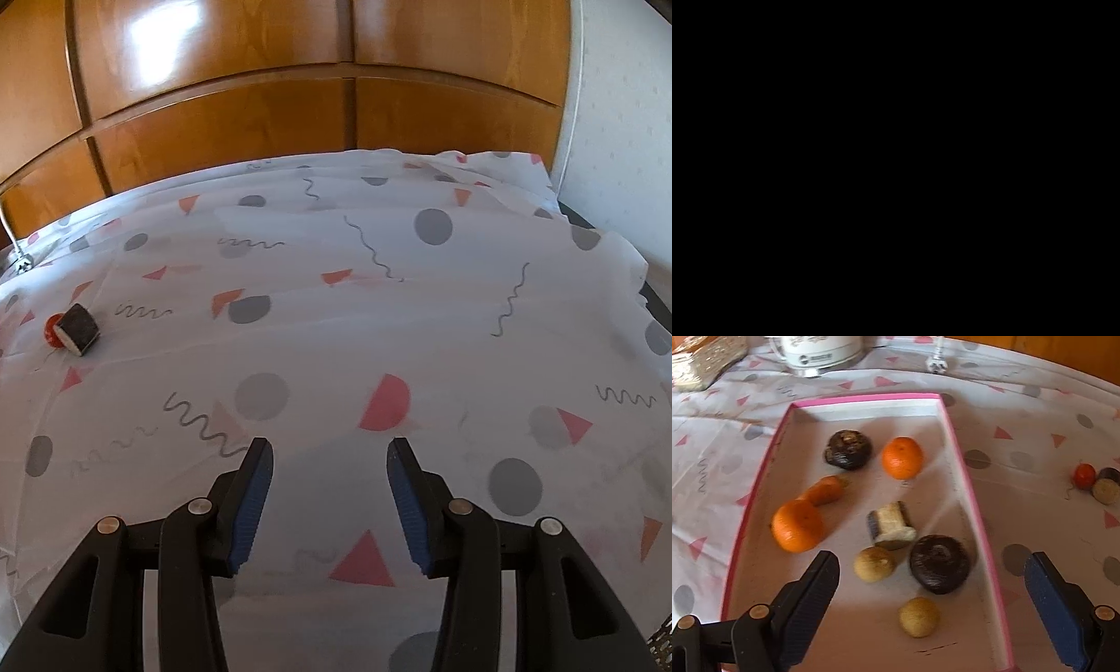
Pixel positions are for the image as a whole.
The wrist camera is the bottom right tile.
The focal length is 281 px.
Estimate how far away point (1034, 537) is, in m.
0.237
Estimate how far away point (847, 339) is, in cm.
41.4
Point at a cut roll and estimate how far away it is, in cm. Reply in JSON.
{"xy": [890, 523], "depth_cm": 19.8}
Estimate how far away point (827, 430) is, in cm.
31.4
